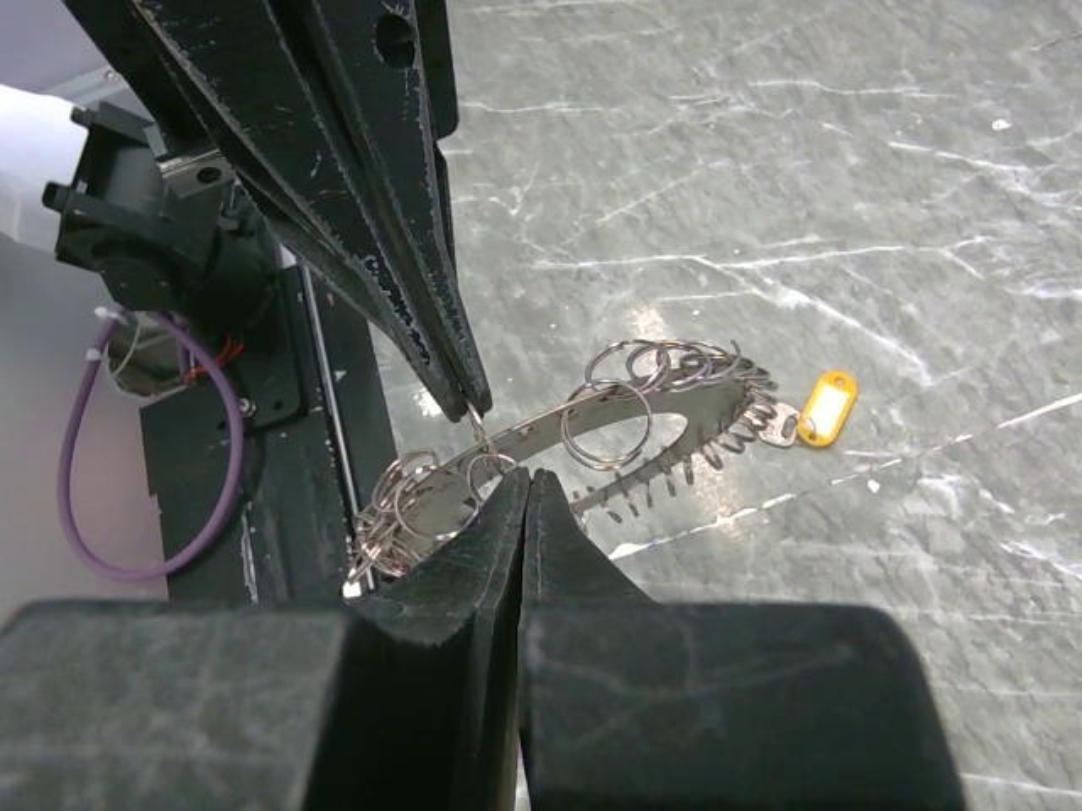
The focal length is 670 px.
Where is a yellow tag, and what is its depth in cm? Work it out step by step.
Pixel: (832, 401)
Endpoints: (808, 399), (846, 418)
Span in the image = sqrt((846 - 808)**2 + (418 - 399)**2) = 42 px
Actual span ~ 2.3 cm
Distance = focal length * actual span / span in the image = 670 * 2.3 / 42 = 36.7 cm
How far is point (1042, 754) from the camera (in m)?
0.309
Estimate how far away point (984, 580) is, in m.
0.337
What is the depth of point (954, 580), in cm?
34.0
